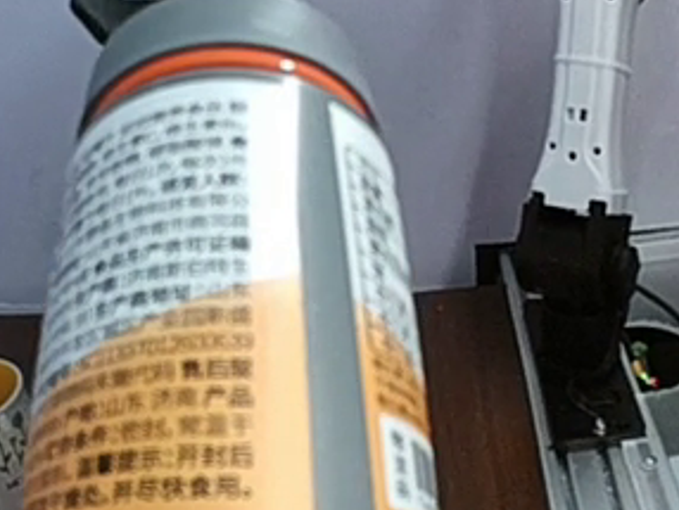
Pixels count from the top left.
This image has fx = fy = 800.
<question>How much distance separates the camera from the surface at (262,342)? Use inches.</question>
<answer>3.3in</answer>
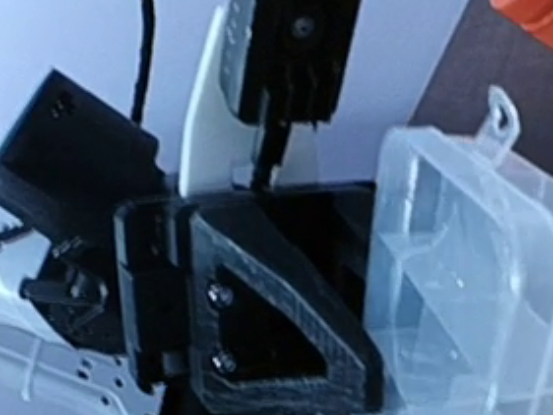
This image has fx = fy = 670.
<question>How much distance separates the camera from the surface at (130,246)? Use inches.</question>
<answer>8.3in</answer>
